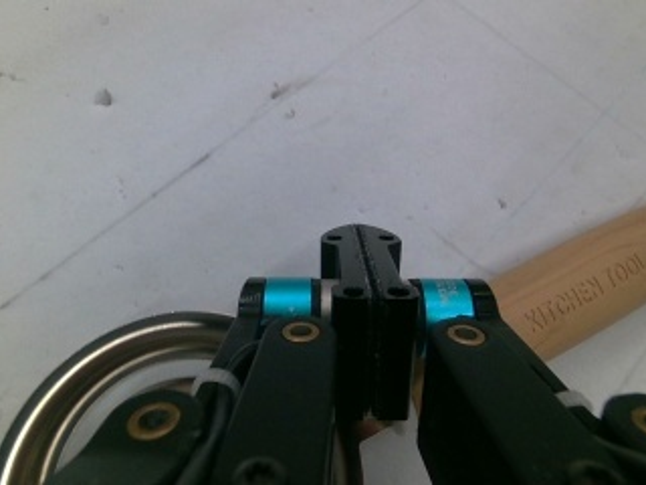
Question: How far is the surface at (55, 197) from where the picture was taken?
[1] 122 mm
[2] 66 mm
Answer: 1

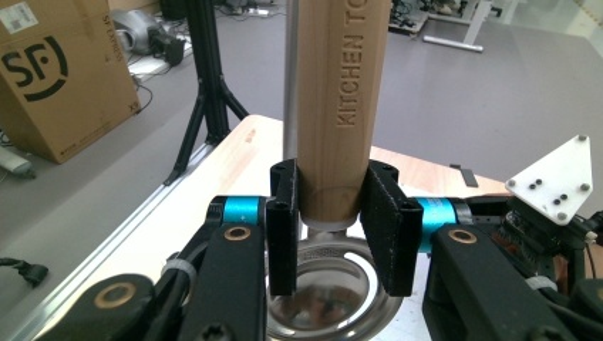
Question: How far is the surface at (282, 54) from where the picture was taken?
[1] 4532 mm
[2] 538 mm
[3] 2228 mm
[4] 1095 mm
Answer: 3

